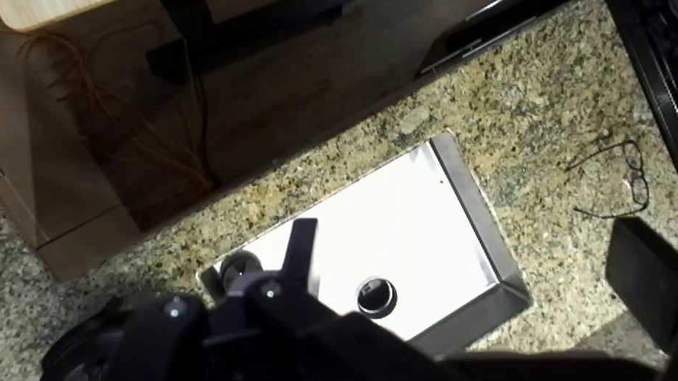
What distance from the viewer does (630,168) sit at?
1031 mm

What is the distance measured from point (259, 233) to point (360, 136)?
0.243 metres

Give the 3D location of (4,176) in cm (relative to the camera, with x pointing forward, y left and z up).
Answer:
(96.4, 57.8, 2.4)

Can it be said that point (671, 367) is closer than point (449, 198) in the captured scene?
Yes

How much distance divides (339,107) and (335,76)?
0.337 feet

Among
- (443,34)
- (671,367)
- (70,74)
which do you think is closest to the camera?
(671,367)

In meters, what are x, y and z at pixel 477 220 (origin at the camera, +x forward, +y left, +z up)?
(1.100, -0.289, -0.063)

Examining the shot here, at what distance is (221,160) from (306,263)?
1635 mm

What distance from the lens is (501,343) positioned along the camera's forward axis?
102.2 cm

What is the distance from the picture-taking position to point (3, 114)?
1.138m

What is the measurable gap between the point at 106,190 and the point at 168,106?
1.046ft

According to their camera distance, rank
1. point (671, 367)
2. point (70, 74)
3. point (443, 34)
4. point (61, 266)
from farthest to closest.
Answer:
point (443, 34) → point (70, 74) → point (61, 266) → point (671, 367)

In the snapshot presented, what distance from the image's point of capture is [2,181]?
3.090 feet

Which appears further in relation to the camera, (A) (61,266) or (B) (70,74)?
(B) (70,74)

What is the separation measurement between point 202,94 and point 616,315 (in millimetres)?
1297

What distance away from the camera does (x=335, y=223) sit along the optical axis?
111.4 centimetres

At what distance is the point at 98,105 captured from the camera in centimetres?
164.4

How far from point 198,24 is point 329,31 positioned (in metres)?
0.469

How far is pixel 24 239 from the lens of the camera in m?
0.882

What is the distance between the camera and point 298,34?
172.4 centimetres

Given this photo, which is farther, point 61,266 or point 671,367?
point 61,266

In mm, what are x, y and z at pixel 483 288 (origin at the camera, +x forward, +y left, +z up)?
(1173, -321, -218)

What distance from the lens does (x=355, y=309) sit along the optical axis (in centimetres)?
114.2
